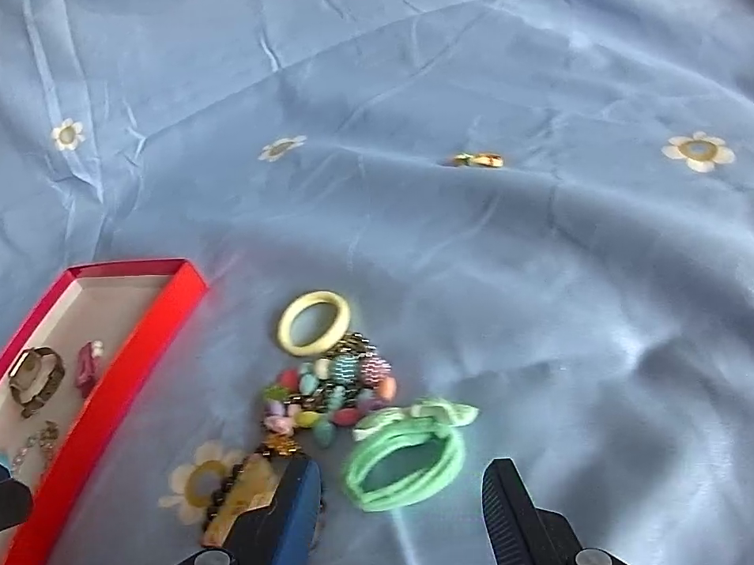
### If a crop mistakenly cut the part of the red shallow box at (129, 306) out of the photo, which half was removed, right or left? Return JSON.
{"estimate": "left"}

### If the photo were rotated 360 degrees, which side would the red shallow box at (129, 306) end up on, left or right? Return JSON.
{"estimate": "left"}

